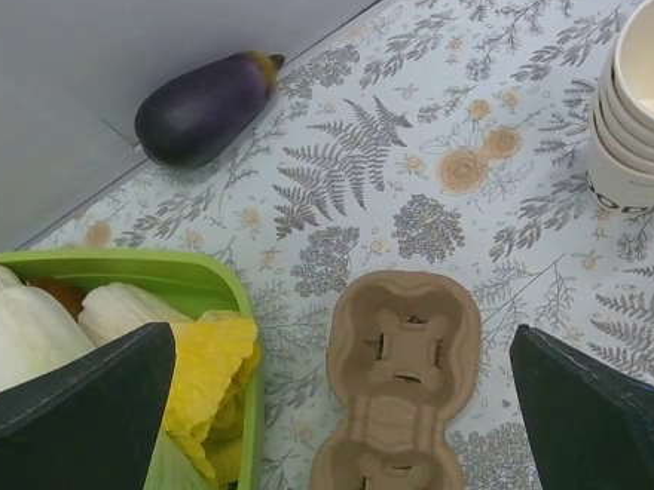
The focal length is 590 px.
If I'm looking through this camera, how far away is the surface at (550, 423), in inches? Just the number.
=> 4.7
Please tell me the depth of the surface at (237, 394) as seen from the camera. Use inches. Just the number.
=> 16.2
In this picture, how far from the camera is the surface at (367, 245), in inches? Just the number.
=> 19.7
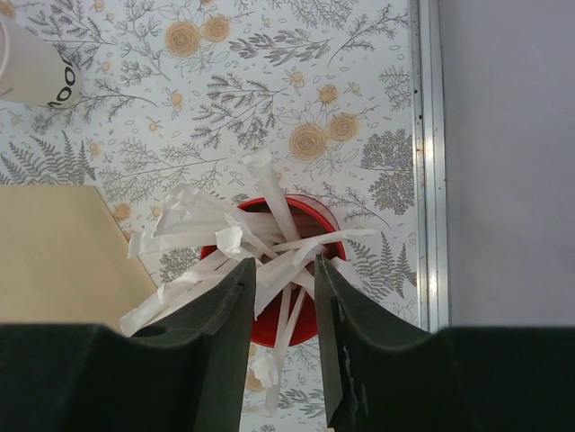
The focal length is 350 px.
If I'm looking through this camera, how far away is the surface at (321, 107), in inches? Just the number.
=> 15.0
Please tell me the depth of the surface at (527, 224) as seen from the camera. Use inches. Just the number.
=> 9.9
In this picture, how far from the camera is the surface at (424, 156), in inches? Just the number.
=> 15.0
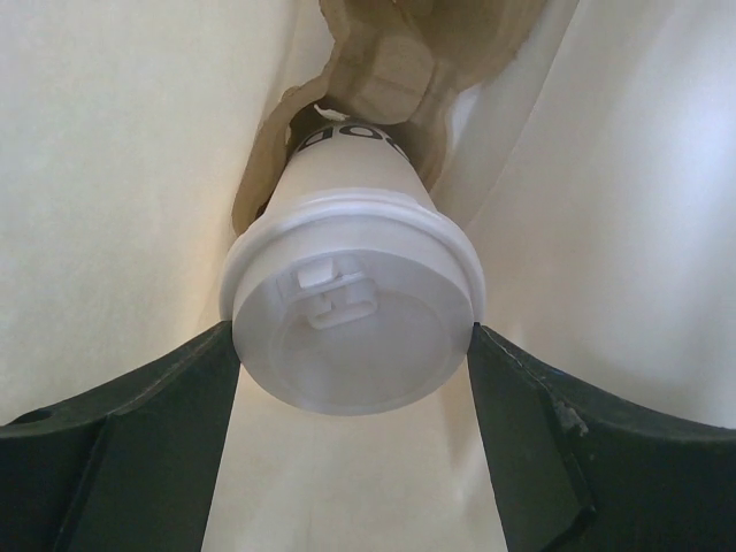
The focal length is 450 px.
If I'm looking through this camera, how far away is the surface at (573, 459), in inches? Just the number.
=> 3.0
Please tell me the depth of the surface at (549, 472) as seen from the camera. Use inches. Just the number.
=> 3.4
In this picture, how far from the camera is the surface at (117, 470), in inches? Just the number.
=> 2.9
